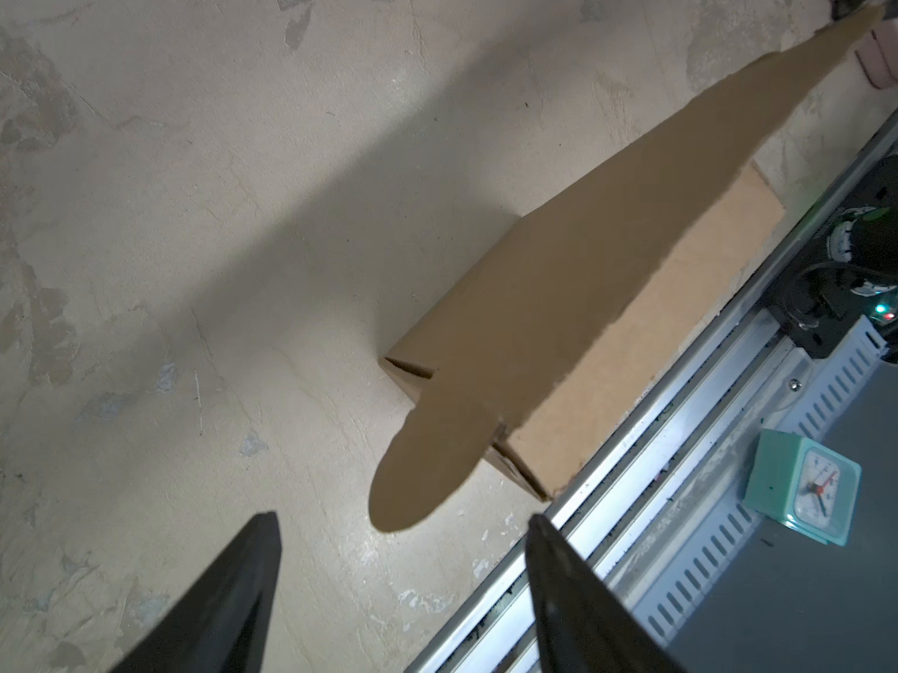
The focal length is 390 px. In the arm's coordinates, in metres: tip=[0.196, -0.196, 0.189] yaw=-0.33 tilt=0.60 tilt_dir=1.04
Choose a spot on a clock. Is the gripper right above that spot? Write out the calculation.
Clock: at (803, 484)
Spot straight below the gripper: (390, 523)
Gap right in the image ≈ 0.323 m
Gap up in the image ≈ -0.043 m (measured parallel to the ground, though from here the point appears above the landing spot)
Image right, in the arm's axes = (cos(yaw), sin(yaw)) = (cos(-0.33), sin(-0.33)) = (0.946, -0.324)
Image up, in the arm's axes = (-sin(yaw), cos(yaw)) = (0.324, 0.946)
Move = gap right × image right + gap up × image up = 0.323 × (0.946, -0.324) + (-0.043) × (0.324, 0.946) = (0.292, -0.145) m
New position = tip + move = (0.196, -0.196) + (0.292, -0.145) = (0.488, -0.341) m
Distance to move = √(0.292² + (-0.145)²) = 0.326 m
Lined up (within 0.02 m)? 0.326 ≥ 0.02, so no
